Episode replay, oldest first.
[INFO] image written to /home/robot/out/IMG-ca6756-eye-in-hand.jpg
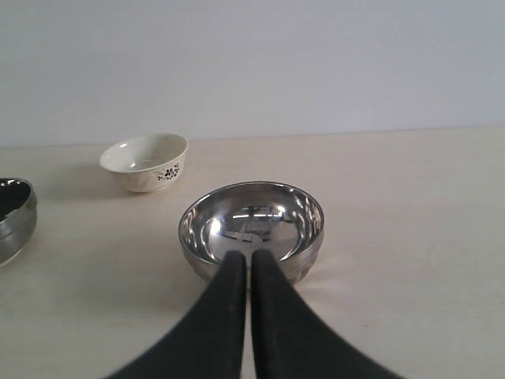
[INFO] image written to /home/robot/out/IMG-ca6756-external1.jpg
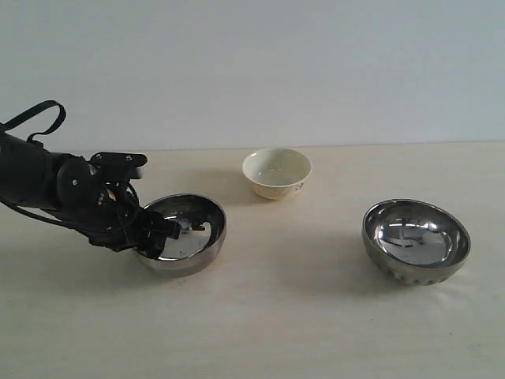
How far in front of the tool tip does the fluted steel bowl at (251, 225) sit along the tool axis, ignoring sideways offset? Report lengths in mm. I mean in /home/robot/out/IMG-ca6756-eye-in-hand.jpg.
259
